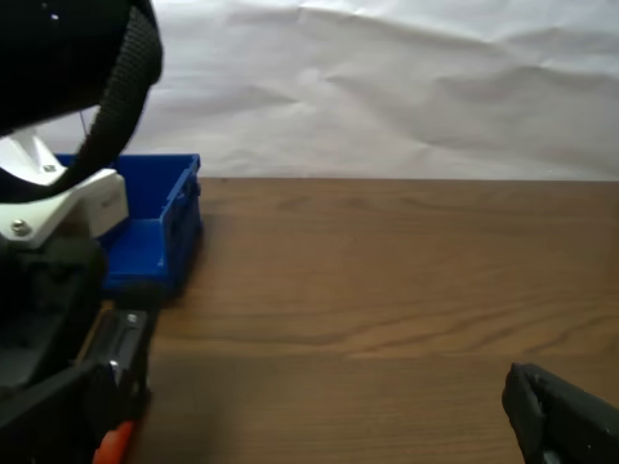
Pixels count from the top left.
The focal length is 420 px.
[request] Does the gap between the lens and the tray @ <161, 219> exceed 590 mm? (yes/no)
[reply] No
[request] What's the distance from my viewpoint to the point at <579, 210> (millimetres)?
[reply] 540 mm
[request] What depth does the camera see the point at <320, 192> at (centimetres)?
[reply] 57.4 cm
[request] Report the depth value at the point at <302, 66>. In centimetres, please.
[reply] 52.7 cm
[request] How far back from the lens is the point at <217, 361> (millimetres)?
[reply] 314 mm
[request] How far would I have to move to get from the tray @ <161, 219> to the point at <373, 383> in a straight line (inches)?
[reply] 8.2 in
